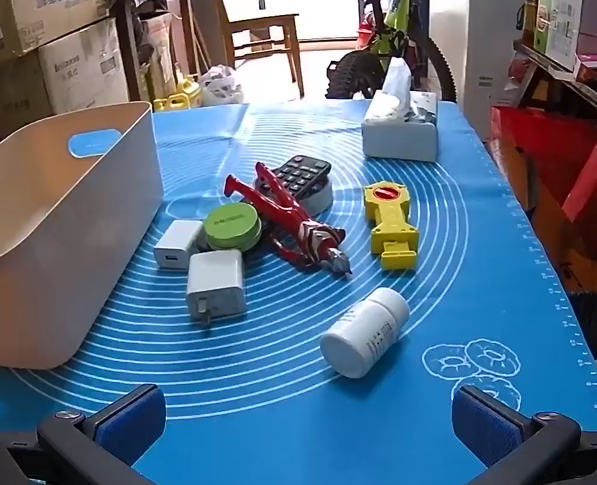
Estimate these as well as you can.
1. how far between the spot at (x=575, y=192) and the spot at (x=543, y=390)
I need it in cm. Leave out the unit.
78.8
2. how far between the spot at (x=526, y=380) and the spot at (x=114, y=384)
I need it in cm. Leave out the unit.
28.7
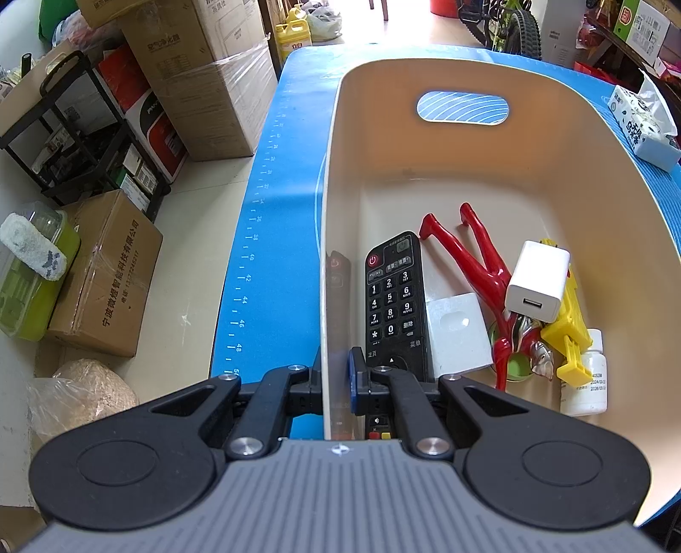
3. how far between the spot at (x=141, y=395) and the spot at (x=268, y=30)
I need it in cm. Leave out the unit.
124.3
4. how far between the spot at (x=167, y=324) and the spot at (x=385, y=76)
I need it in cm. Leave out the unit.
76.0
